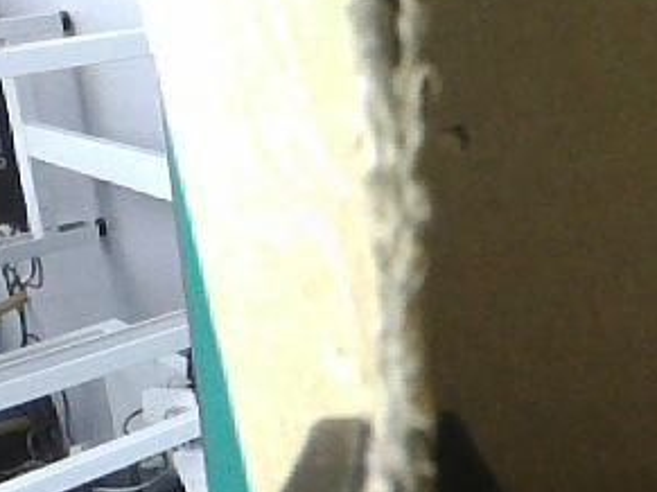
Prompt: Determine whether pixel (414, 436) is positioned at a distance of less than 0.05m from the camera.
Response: no

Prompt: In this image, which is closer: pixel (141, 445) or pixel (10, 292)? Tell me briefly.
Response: Looks like pixel (141, 445).

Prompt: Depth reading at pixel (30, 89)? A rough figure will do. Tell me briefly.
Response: The depth is 3.2m.

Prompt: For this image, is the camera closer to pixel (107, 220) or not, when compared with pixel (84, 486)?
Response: no

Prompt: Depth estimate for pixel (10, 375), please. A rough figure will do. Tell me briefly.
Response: Roughly 2.1m from the viewpoint.

